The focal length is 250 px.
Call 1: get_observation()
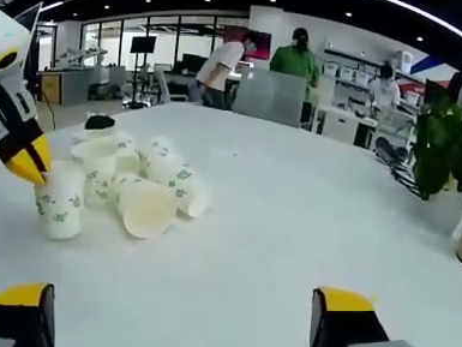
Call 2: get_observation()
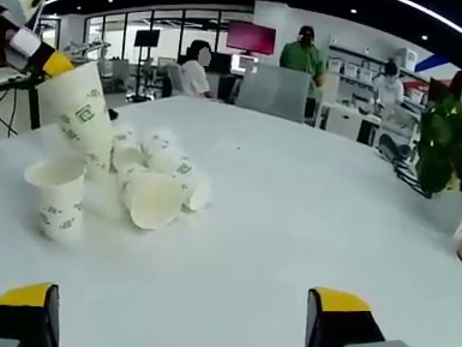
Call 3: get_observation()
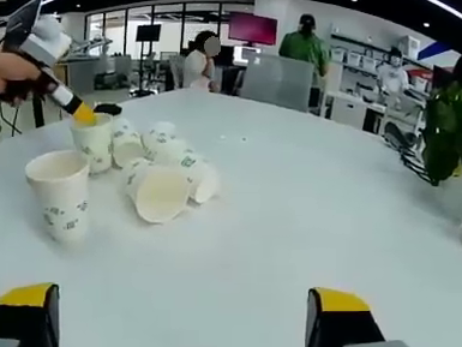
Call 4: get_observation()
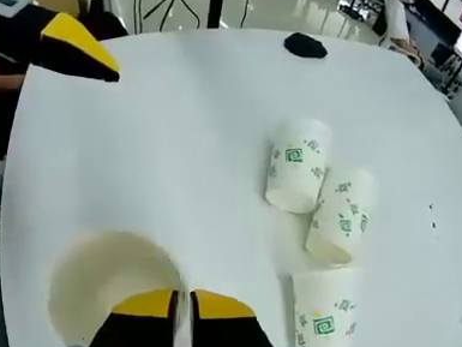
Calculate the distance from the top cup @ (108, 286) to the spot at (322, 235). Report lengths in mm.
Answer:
About 186 mm.
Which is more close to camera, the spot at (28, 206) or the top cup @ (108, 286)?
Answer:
The top cup @ (108, 286).
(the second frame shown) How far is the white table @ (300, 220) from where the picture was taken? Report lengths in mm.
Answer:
About 398 mm.
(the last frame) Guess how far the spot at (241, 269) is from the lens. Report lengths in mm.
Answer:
About 232 mm.
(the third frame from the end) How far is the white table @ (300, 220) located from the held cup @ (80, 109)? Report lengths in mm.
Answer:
About 349 mm.
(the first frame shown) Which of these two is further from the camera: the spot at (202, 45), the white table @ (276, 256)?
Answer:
The spot at (202, 45).
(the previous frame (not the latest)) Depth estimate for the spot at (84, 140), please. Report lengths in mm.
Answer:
About 345 mm.
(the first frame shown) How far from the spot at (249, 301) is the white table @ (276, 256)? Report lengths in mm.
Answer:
About 90 mm.
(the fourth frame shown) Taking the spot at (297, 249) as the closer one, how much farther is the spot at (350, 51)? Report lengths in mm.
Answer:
About 314 mm.
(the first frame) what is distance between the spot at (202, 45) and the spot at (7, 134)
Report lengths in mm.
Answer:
About 5689 mm.
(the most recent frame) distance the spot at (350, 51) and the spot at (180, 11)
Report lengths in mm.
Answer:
About 2019 mm.
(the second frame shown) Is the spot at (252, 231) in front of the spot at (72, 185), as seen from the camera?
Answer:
No.
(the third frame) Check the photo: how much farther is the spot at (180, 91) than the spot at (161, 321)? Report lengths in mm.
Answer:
About 1007 mm.
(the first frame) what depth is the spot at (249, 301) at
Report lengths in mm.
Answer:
About 242 mm.
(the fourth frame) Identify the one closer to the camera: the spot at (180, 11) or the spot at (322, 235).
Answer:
The spot at (322, 235).
